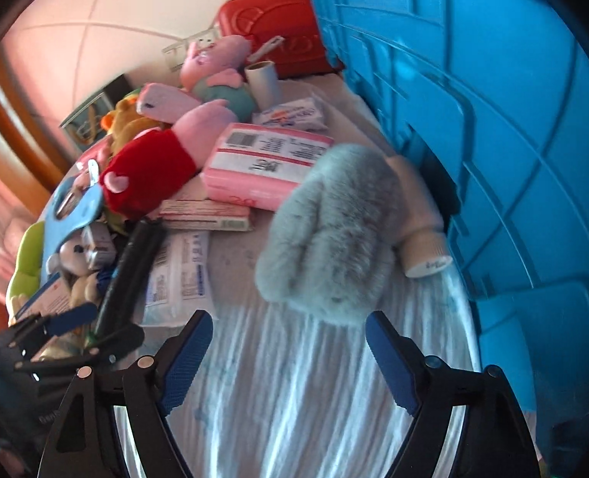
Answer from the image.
- Camera distance of point (429, 124) (centimetres)?
= 10.0
- Has point (257, 184) got more than 10 cm of space between it and the camera? (Y/N)
= Y
- So how far is point (378, 372) from point (429, 124) (centimetres)?
= 16.9
- If I'm looking through this camera, how far away is point (273, 146) (centimetres)?
= 21.1
